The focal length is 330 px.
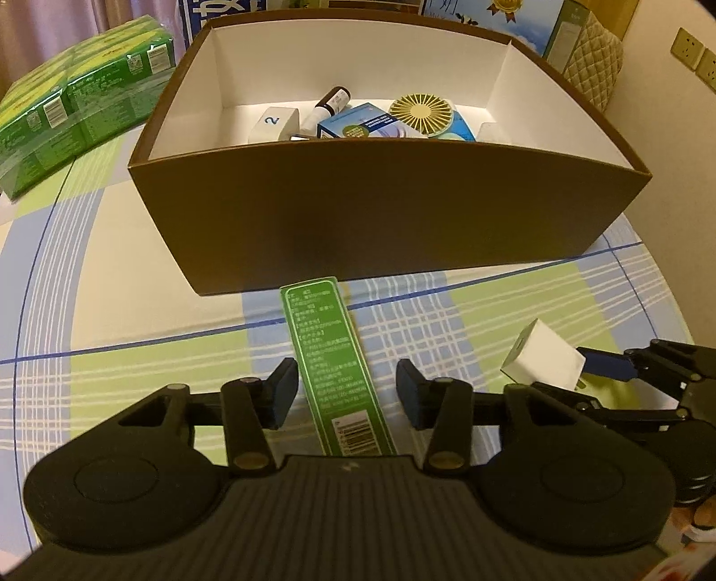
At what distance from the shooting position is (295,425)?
0.18 meters

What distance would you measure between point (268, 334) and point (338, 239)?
0.252 ft

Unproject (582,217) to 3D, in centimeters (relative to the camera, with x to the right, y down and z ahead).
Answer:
(17.9, -5.1, 20.8)

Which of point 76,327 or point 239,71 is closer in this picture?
point 76,327

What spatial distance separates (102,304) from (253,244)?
5.68 inches

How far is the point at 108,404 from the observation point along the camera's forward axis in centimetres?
17.0

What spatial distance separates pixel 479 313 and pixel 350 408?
0.14 metres

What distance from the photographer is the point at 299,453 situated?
0.17 m

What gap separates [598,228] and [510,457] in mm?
262

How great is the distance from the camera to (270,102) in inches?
13.18

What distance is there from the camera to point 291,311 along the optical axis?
161mm

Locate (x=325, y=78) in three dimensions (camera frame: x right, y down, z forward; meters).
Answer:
(-0.027, -0.229, 0.319)

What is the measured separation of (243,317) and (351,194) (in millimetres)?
112

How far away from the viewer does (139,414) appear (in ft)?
0.24

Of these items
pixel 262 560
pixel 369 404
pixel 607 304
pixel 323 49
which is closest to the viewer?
pixel 262 560

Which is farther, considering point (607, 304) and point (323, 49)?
point (323, 49)

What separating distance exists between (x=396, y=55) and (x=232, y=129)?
19.6 centimetres

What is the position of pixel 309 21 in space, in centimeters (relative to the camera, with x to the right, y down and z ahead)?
(-4.0, -26.2, 25.4)

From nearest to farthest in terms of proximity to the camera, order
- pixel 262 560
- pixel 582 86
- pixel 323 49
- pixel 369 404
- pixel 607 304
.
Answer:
pixel 262 560 → pixel 369 404 → pixel 607 304 → pixel 323 49 → pixel 582 86

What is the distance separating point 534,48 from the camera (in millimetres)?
285

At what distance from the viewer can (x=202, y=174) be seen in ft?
0.42

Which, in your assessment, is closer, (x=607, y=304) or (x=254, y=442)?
(x=254, y=442)

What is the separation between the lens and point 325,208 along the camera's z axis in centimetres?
16.3
